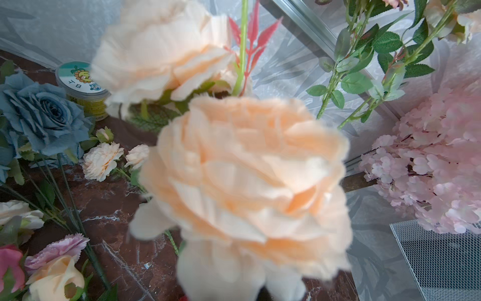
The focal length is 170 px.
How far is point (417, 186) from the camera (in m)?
0.424
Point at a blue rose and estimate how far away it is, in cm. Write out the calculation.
Location: (49, 122)
Endpoints: (44, 84), (47, 155)
Size in pixels = sqrt((47 - 44)^2 + (155 - 84)^2) = 71 px
Real size ≈ 10.2 cm
Depth = focal length * real size / size in pixels = 170 * 10.2 / 71 = 24.4 cm
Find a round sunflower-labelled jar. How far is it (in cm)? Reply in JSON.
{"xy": [86, 93], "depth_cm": 32.5}
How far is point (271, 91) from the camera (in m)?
0.497
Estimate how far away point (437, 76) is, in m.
0.470
